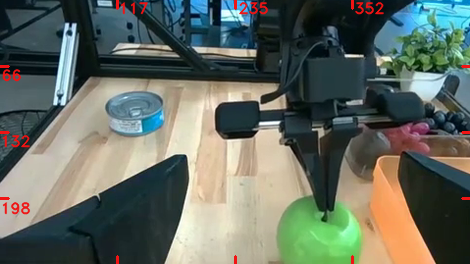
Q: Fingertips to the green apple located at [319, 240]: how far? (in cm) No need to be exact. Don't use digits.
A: twenty centimetres
